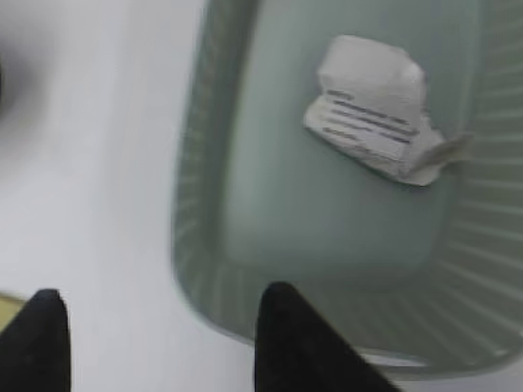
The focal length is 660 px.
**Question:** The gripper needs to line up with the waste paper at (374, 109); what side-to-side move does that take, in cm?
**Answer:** 9.8 cm to the right.

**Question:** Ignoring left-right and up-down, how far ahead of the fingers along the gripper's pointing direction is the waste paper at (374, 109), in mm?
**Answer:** 191 mm.

